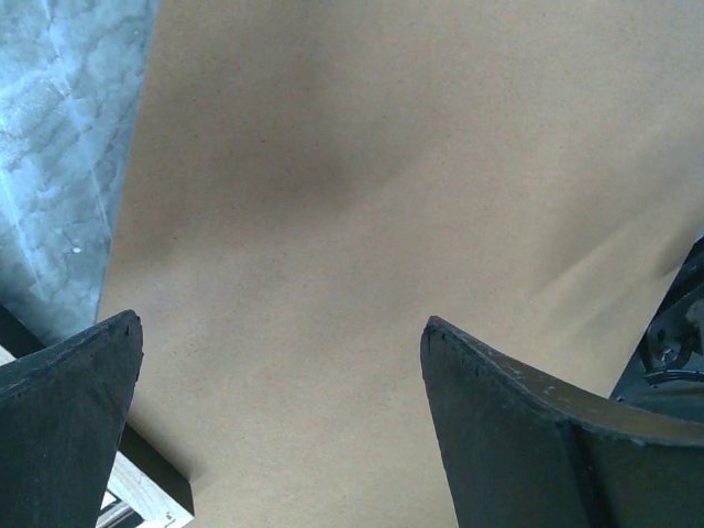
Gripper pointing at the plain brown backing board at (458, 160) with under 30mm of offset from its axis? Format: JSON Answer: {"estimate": false}
